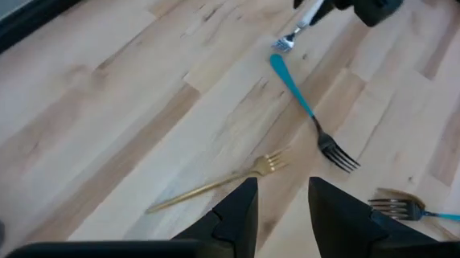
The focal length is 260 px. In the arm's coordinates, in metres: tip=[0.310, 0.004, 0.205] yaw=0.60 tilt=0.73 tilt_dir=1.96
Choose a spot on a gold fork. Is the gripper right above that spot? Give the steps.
Gold fork: pixel (221, 181)
Going straight down, the gripper lands at: (235, 223)
Gap right in the picture ≈ -0.019 m
Gap up in the picture ≈ 0.049 m
Picture right, in the arm's axes = (cos(yaw), sin(yaw)) = (cos(0.60), sin(0.60)) = (0.825, 0.565)
Picture up, in the arm's axes = (-sin(yaw), cos(yaw)) = (-0.565, 0.825)
Move = gap right × picture right + gap up × picture up = -0.019 × (0.825, 0.565) + 0.049 × (-0.565, 0.825) = (-0.043, 0.030) m
Target = tip + move = (0.310, 0.004) + (-0.043, 0.030) = (0.267, 0.034) m
Length of the move = √((-0.043)² + 0.030²) = 0.052 m
Lined up (within 0.02 m)? 0.052 ≥ 0.02, so no
